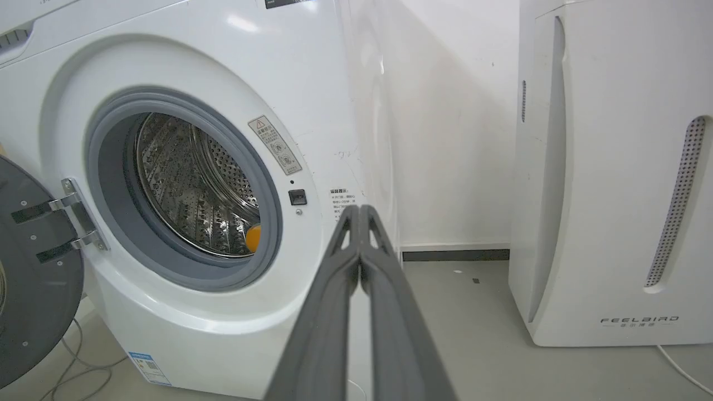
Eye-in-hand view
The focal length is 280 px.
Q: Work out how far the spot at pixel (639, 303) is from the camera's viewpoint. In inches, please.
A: approx. 19.8 in
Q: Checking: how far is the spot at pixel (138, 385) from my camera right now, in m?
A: approx. 0.673 m
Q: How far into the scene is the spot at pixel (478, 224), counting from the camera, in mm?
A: approx. 868 mm
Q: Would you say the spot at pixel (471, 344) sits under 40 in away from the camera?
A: yes
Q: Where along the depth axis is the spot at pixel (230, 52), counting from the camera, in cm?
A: approx. 29.8 cm
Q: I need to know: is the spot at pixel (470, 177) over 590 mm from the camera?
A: yes
